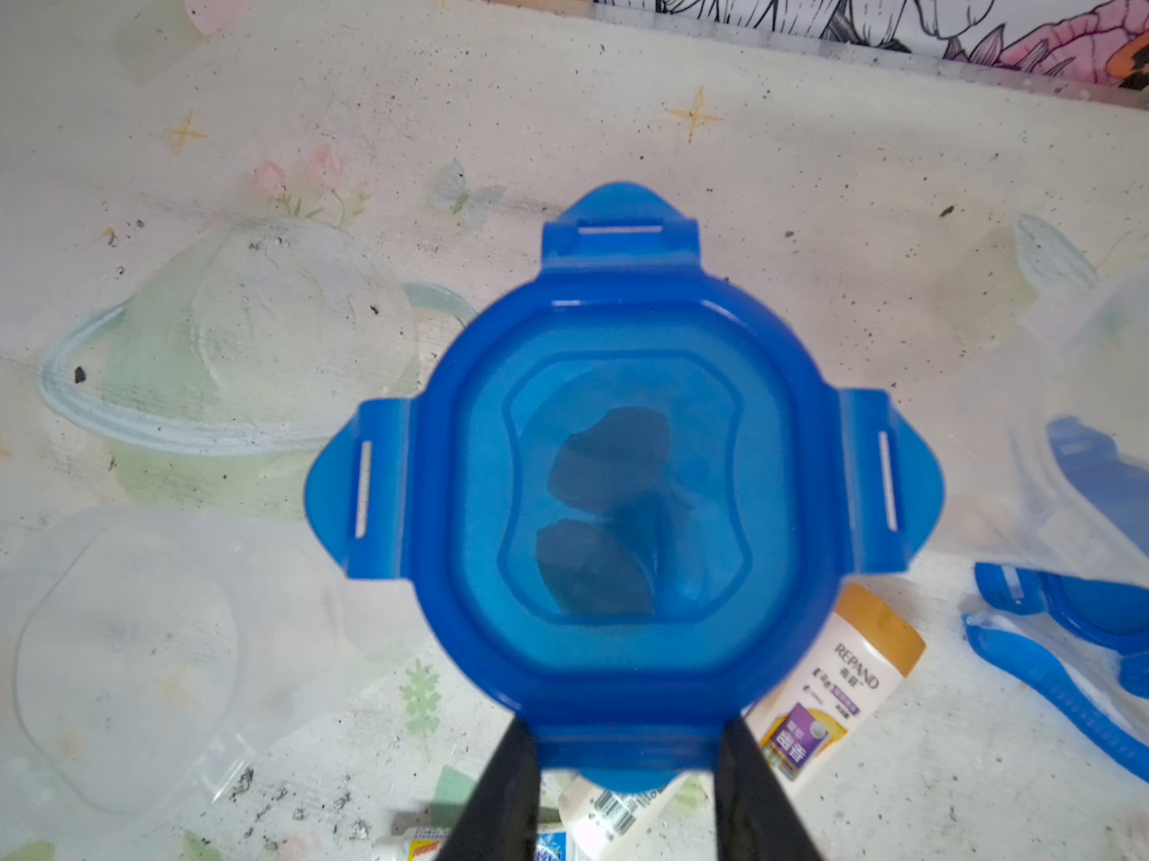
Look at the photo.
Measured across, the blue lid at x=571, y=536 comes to 8.6 centimetres.
